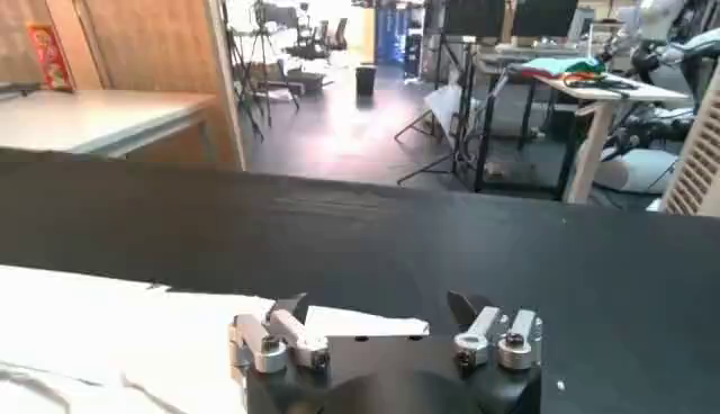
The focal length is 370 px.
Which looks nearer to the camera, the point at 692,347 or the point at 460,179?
the point at 692,347

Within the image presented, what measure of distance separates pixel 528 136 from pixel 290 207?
350.3cm

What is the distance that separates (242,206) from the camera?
0.536 meters

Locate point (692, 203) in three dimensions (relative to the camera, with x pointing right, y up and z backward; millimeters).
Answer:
(980, 26, -1077)

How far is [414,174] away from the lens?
8.926ft

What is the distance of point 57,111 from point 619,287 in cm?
135.3

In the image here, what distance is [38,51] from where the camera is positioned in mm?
1249

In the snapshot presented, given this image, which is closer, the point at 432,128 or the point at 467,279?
the point at 467,279

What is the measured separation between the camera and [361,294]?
1.213 ft

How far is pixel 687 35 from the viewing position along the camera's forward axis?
204.4 cm

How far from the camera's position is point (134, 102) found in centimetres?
114.7

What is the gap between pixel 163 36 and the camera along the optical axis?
4.315ft

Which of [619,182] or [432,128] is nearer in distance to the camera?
[619,182]

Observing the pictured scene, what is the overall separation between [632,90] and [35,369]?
5.767 ft

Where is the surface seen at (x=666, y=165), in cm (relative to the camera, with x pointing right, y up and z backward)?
(200.3, 30.2, -238.6)

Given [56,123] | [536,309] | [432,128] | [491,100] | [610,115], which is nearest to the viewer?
[536,309]

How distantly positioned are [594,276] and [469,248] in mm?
134

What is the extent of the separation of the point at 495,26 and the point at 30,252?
7.117 feet

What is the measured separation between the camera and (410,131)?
148.94 inches

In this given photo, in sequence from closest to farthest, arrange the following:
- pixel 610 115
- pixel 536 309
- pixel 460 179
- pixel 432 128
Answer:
pixel 536 309, pixel 610 115, pixel 460 179, pixel 432 128

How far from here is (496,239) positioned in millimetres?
460

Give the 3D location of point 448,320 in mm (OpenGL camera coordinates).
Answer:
(79, -100, -339)

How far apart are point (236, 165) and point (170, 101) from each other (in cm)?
28.6
